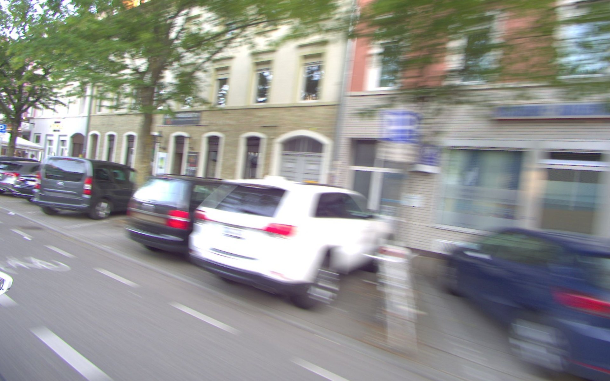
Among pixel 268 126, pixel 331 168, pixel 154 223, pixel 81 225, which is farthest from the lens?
pixel 268 126

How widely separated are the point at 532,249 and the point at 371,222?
104 inches

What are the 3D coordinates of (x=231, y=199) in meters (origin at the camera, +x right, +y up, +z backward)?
(-1.03, 0.00, -4.31)

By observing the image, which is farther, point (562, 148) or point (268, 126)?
point (268, 126)

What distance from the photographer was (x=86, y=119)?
846 inches

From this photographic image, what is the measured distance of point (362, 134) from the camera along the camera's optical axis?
1078cm

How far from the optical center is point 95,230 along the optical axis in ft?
27.1

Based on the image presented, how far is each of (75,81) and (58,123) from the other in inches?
764

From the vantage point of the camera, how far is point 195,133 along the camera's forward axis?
50.7 feet

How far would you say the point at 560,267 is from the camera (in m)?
3.36

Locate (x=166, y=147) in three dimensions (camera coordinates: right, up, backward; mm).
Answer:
(-7400, 2643, -16591)

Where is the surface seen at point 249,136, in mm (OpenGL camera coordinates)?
(-2483, 2615, -13605)

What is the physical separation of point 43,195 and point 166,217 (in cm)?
616

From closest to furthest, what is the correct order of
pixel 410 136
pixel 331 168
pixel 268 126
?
pixel 410 136 < pixel 331 168 < pixel 268 126

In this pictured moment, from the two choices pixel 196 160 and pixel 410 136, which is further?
pixel 196 160

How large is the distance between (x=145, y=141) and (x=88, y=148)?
49.8 feet

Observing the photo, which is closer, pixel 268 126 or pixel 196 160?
pixel 268 126

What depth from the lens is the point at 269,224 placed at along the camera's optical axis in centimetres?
394

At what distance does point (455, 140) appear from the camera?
30.4ft

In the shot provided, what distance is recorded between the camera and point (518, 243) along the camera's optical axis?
4.21m

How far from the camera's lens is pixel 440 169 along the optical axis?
943 cm

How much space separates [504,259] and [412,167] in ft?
5.76

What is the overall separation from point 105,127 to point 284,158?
563 inches
